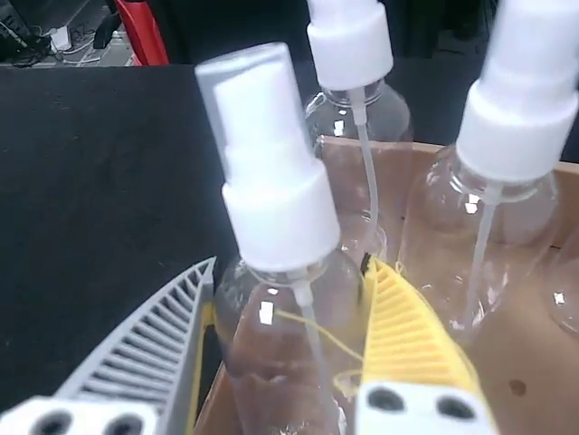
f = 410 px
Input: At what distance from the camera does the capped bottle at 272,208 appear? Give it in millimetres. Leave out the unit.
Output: 93
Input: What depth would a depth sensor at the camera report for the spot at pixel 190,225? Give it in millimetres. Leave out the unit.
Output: 249
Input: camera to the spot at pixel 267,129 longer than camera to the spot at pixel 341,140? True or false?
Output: false
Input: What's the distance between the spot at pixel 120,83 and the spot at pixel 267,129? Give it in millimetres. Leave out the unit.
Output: 308
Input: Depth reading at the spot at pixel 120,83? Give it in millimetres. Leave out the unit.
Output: 351
